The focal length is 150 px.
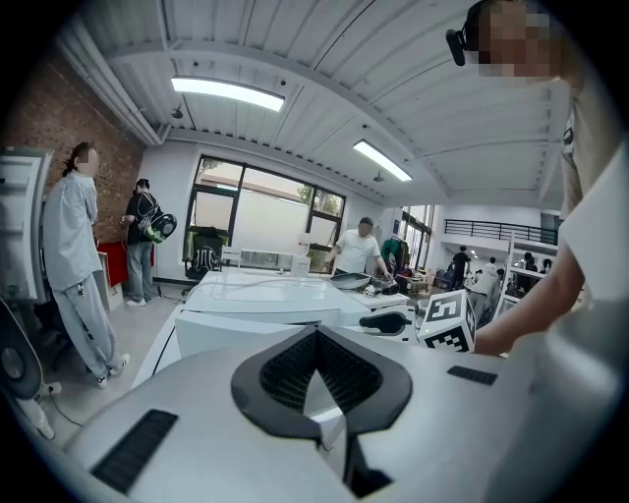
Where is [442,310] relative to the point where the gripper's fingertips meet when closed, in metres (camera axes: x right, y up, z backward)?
(0.174, -0.029, -0.055)

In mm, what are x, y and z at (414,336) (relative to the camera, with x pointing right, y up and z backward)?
(160, -134, -194)

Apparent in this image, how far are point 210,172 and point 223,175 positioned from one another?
0.927 feet

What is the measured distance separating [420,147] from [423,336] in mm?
2730

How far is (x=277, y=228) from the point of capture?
10.949ft

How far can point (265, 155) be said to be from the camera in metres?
2.57

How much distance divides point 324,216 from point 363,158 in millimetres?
1683

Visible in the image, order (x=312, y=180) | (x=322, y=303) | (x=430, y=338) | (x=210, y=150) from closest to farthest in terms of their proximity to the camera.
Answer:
1. (x=430, y=338)
2. (x=322, y=303)
3. (x=210, y=150)
4. (x=312, y=180)

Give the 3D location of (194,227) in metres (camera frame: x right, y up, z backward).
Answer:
(-2.432, 0.521, -2.511)

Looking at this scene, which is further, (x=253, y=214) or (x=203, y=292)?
(x=253, y=214)

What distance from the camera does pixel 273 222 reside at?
3275 mm

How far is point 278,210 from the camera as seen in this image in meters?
3.27

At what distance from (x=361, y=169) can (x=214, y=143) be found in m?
2.99

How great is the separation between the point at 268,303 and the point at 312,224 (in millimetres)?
3434

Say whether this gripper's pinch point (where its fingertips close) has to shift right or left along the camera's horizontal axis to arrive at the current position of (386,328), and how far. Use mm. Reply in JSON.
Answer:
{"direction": "right", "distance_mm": 143}

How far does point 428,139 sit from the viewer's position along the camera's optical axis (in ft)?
4.76

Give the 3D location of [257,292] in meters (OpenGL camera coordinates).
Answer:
(-0.164, -0.112, -0.402)

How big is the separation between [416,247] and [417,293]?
2.52 metres

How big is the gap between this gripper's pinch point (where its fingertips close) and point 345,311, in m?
0.30

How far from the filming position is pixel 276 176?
10.185ft

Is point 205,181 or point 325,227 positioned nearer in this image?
point 205,181

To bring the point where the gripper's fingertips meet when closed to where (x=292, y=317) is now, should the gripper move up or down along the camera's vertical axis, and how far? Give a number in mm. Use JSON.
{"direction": "down", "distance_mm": 101}

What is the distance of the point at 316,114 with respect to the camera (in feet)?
5.18

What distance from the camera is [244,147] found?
7.734 ft

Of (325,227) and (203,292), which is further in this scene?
(325,227)

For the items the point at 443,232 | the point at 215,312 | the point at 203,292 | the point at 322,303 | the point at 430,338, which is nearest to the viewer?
the point at 430,338

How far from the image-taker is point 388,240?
175.75 inches
